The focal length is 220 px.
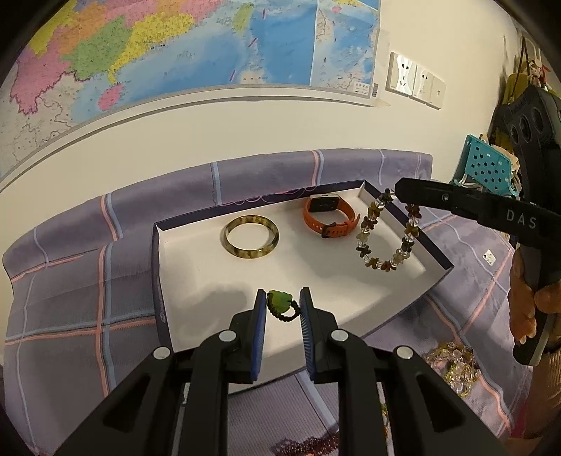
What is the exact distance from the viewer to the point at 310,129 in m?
0.319

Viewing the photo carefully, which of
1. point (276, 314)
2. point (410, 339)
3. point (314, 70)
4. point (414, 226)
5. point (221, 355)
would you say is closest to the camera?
point (221, 355)

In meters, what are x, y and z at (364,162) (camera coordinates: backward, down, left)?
(-0.384, -0.159, -0.166)

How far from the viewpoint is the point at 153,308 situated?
173 millimetres

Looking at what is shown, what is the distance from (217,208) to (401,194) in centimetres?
19.0

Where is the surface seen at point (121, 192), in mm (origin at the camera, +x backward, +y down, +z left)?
(-237, -72, 227)

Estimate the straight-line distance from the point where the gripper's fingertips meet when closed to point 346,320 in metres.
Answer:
0.088

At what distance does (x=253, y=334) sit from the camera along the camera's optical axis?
0.082 metres

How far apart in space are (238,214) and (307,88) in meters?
0.221

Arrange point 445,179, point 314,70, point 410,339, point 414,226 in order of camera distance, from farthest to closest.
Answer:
point 445,179 > point 314,70 > point 410,339 > point 414,226

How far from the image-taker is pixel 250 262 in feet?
0.721

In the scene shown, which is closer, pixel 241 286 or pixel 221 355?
pixel 221 355

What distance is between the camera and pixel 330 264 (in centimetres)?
22.6

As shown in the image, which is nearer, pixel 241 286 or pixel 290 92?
pixel 241 286

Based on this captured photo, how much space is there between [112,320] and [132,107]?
249 mm

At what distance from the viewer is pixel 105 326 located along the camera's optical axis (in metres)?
0.147

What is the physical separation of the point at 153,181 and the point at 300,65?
10.65 inches

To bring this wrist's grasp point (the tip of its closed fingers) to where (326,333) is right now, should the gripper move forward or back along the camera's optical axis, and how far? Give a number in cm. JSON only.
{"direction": "back", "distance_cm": 4.8}

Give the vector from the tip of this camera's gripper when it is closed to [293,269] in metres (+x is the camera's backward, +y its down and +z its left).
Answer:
(-0.088, -0.007, -0.013)

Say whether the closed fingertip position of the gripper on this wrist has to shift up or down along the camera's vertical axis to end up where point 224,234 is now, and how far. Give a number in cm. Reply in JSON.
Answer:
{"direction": "up", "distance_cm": 4.4}

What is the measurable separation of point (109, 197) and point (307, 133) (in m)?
0.323

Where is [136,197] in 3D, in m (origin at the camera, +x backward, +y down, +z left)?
(-0.247, -0.063, 0.202)

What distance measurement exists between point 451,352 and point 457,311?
58mm

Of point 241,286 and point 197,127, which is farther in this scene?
point 197,127

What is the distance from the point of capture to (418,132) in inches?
16.56

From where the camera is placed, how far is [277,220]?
0.267 metres

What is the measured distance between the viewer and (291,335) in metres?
0.170
